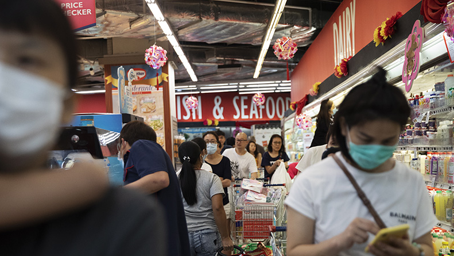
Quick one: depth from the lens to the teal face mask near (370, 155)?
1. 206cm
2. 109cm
1
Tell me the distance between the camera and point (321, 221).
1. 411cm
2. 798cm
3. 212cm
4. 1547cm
3
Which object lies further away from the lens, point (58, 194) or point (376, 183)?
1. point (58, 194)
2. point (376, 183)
2
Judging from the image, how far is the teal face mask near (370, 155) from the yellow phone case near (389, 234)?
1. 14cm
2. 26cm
2
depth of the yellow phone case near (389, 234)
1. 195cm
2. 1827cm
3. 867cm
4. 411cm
1
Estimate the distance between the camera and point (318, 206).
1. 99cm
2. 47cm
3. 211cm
3
